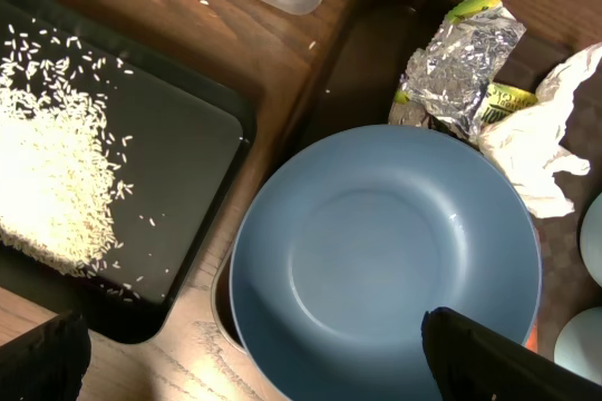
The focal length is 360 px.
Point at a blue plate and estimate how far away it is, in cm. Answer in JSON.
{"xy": [388, 234], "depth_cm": 27.7}
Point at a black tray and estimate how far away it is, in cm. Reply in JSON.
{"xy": [187, 117], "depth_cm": 27.3}
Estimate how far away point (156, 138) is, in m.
0.274
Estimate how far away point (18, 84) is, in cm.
27.0
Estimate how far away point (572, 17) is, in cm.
27.1
